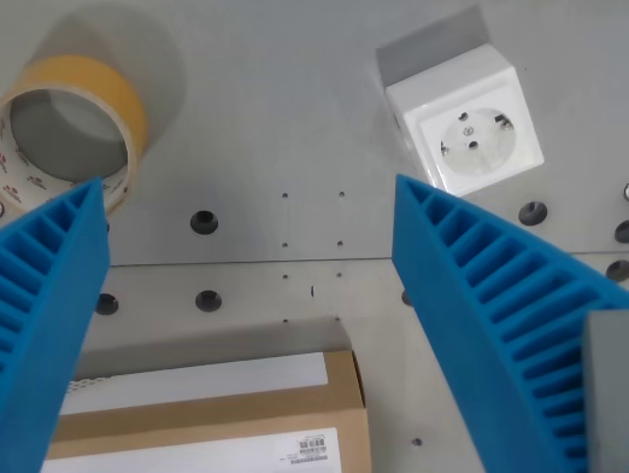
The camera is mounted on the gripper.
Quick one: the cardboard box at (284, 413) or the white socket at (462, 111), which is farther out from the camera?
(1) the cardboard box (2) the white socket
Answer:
1
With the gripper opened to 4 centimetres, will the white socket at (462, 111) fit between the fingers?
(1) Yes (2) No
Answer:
2
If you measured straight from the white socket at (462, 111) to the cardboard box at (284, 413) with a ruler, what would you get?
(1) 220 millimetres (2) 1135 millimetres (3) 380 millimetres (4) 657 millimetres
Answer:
1
